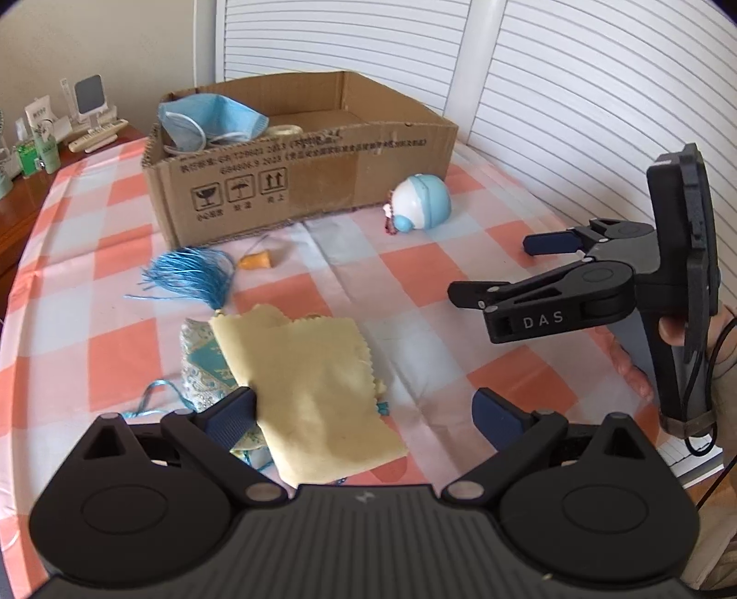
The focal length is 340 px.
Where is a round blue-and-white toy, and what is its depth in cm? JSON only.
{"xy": [422, 203], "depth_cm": 25.4}
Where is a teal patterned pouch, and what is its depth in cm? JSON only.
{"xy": [203, 369], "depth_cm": 15.8}
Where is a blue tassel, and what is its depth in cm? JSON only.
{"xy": [189, 277], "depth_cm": 21.7}
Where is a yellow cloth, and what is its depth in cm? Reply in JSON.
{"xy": [313, 383], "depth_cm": 15.3}
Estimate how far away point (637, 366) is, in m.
0.171
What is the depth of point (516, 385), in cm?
19.4
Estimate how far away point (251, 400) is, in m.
0.133
